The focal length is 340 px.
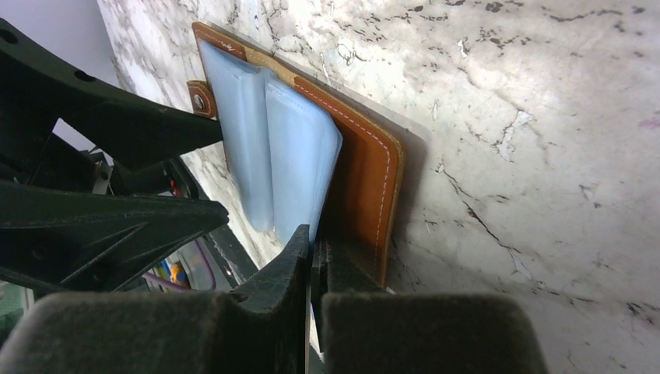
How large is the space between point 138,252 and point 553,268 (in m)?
0.180

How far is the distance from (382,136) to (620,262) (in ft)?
0.202

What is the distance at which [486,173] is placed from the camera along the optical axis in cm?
8.3

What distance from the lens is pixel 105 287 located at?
0.567 feet

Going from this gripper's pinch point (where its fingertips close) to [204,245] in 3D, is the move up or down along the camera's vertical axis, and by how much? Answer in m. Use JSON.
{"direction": "down", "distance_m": 0.061}

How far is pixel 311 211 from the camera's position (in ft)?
0.456

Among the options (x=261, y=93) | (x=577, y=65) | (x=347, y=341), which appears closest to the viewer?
(x=347, y=341)

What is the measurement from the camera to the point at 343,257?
10.3 cm

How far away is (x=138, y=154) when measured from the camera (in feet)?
0.683

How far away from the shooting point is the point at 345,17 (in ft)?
0.338

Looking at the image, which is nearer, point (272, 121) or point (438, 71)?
point (438, 71)

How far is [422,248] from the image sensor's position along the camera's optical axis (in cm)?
11.2

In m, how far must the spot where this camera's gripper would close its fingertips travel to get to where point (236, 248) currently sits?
0.211

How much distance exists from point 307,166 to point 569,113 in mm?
90

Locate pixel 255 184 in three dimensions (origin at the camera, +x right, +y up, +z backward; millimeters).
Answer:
(-42, 3, -185)

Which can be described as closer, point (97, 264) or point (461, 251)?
point (461, 251)

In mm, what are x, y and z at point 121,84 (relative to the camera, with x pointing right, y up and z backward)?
(-402, 199, -634)

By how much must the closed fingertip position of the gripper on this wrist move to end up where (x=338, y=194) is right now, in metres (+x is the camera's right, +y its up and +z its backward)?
(0.009, 0.016, 0.018)

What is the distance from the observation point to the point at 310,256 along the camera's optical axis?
104mm

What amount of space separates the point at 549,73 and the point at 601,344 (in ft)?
0.200

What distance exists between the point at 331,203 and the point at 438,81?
6.8cm

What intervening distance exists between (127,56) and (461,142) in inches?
20.43

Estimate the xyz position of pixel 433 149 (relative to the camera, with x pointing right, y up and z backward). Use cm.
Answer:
(2.8, 1.1, -9.4)

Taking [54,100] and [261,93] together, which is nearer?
[261,93]

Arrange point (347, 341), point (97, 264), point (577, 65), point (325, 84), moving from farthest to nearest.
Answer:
point (97, 264), point (325, 84), point (577, 65), point (347, 341)

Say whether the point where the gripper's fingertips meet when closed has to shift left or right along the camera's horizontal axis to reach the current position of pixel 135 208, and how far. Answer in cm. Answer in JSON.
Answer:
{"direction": "left", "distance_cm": 8.3}

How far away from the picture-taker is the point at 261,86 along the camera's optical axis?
145 mm
